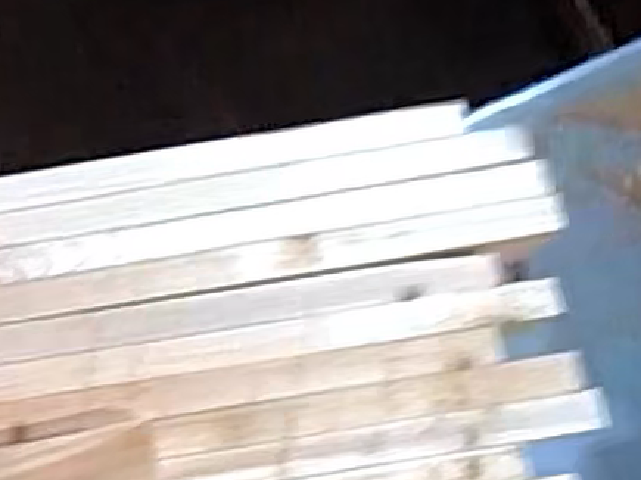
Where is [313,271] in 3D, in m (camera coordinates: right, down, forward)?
(-0.004, 0.015, 0.480)

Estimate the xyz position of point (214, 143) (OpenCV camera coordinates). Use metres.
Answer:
(-0.053, -0.047, 0.492)

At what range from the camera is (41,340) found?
0.46 m

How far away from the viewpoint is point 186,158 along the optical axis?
1.606 feet

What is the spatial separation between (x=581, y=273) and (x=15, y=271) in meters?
0.28

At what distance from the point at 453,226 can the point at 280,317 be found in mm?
94

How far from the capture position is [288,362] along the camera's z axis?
18.38 inches

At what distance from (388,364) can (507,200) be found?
0.325ft

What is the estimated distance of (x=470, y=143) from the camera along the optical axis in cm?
50.5

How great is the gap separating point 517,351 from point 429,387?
0.05 m

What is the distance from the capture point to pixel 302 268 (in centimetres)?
47.9

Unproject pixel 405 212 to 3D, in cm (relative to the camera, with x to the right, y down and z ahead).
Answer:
(4.0, -1.3, 49.3)

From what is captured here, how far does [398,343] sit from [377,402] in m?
0.03

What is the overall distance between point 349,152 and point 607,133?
0.540 ft

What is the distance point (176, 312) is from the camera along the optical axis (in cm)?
46.8

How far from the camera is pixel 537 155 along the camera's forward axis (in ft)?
1.66

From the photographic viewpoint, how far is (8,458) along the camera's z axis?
1.399ft

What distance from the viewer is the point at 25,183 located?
478mm
